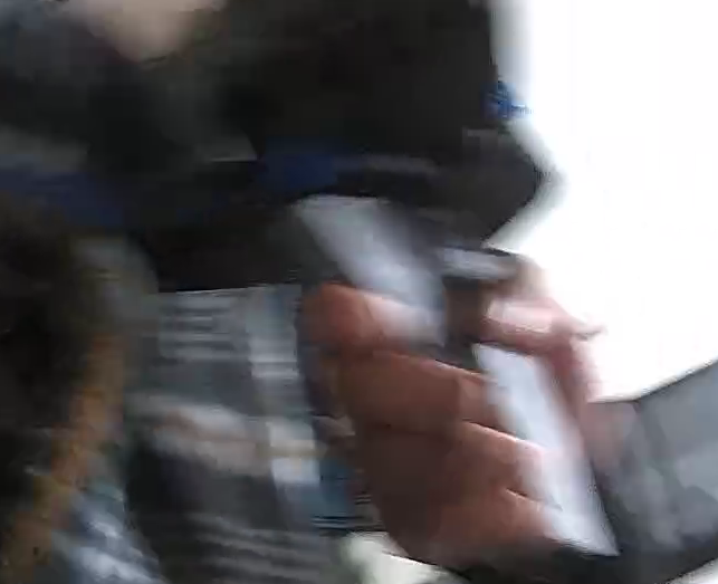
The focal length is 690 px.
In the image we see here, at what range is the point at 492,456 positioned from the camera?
170 millimetres

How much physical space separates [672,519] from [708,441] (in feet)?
0.89

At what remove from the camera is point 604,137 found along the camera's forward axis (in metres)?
1.69

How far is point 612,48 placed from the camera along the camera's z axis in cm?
168.1

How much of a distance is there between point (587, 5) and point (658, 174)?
1.583 ft

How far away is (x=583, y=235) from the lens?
5.580ft

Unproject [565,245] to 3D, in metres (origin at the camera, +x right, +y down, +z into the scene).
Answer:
(0.530, -0.134, 1.711)

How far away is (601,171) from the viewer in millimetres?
1688

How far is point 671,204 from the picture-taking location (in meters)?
1.66

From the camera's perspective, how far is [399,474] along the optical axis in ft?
0.57

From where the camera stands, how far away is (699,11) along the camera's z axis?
5.328 feet

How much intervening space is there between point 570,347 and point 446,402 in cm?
5.8

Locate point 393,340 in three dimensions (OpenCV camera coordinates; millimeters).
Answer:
(9, 12, 176)

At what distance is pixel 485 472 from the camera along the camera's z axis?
0.557 ft

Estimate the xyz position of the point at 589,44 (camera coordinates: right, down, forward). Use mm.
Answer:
(635, -672, 1693)
